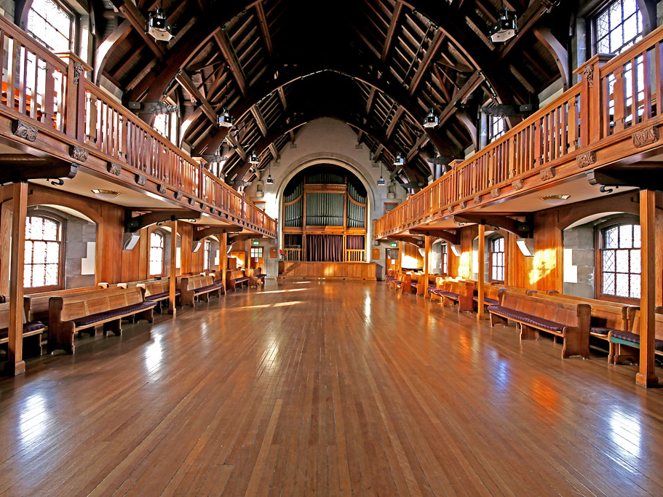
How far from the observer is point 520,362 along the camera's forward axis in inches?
182

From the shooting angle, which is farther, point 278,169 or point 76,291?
point 278,169

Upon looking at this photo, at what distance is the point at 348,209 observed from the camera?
72.9 ft

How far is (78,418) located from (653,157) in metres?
5.14

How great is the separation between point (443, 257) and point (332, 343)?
11.6 m

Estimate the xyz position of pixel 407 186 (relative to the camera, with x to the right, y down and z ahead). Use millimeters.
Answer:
(3369, -2752, 17057)

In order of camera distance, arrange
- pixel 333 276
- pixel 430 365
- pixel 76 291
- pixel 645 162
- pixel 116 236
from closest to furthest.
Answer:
pixel 645 162, pixel 430 365, pixel 76 291, pixel 116 236, pixel 333 276

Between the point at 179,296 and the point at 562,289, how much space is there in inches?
331

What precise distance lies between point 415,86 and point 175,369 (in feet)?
34.5

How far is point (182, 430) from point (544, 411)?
2789 mm

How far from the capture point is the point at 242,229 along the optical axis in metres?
12.9

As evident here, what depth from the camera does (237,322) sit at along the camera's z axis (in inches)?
276

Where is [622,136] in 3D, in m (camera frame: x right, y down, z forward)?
(2.50, -0.96, 3.38)

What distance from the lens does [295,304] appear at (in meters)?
9.83

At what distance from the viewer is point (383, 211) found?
2116 cm

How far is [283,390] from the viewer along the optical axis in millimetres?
3448

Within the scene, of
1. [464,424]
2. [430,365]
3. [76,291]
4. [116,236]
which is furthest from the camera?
[116,236]

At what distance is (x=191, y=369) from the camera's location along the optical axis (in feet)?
13.3

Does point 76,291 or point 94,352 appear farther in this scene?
point 76,291

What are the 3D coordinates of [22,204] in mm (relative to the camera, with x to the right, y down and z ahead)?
(-3110, -447, 3699)

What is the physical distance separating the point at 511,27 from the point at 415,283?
9.81m

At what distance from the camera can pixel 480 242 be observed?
7740 millimetres

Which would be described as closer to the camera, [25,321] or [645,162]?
[645,162]
